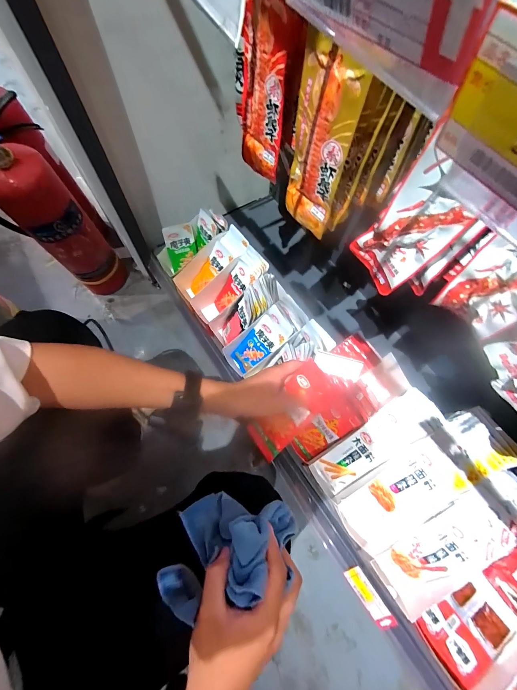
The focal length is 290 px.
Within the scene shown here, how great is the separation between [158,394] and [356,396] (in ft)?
1.18

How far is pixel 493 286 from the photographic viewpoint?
0.931 feet

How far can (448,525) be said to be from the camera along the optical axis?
488 millimetres

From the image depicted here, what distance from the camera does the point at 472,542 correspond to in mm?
478

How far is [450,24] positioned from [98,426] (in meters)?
0.82

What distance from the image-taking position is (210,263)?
69.9 cm

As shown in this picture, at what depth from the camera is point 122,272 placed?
3.210ft

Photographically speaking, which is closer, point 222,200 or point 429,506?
point 429,506

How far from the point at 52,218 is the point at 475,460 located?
3.137 feet

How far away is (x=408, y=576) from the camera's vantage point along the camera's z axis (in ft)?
1.72

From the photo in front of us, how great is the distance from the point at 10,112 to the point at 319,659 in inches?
50.65

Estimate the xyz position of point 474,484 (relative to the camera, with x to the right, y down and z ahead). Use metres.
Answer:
(0.362, 0.233, 0.495)

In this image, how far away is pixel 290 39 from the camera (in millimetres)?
267

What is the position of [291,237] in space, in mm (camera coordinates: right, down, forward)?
(94, -307, 838)

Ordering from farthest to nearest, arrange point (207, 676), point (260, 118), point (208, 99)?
point (208, 99) > point (260, 118) > point (207, 676)

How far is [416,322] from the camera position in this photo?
0.70 m

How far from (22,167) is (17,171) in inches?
0.53

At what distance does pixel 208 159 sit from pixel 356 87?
594 millimetres

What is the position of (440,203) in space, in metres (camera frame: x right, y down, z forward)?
(0.169, -0.131, 0.273)

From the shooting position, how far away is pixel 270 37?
274 mm

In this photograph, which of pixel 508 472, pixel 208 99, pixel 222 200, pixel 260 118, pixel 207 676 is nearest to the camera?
pixel 207 676

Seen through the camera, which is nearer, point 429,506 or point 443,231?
point 443,231

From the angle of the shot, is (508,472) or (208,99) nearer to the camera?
(508,472)
